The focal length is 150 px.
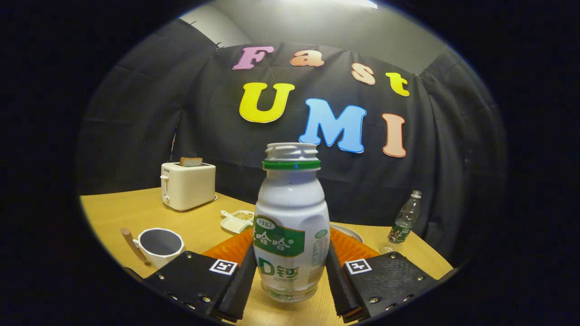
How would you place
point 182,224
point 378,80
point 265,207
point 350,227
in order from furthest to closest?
point 378,80, point 350,227, point 182,224, point 265,207

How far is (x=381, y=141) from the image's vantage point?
2.223 feet

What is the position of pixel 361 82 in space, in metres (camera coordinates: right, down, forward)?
(0.414, -0.599, 0.675)

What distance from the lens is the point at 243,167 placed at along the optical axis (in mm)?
752

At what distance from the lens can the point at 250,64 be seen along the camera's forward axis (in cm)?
73.1

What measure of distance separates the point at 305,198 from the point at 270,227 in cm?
3.0

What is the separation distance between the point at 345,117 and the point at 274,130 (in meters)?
0.372

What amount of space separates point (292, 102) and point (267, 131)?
0.228 meters

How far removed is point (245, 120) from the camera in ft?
2.438

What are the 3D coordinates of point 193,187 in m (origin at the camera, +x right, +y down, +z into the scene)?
(-0.343, 0.073, 0.429)

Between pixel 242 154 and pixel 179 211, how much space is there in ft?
1.531

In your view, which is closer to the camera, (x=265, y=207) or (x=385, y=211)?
(x=265, y=207)

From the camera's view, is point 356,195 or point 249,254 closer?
point 249,254

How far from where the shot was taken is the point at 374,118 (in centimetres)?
67.7

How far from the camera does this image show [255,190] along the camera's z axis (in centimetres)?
75.1

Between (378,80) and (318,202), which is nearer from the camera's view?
(318,202)

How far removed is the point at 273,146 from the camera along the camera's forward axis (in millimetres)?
93

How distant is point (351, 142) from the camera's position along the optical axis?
696 mm

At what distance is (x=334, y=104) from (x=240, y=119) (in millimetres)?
516

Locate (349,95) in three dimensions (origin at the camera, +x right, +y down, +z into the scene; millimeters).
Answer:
(317, -466, 687)

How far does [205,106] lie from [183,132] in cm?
23.4

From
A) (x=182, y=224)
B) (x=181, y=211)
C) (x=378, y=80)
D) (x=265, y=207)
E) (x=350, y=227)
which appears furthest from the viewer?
(x=378, y=80)

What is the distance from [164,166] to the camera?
0.364 m
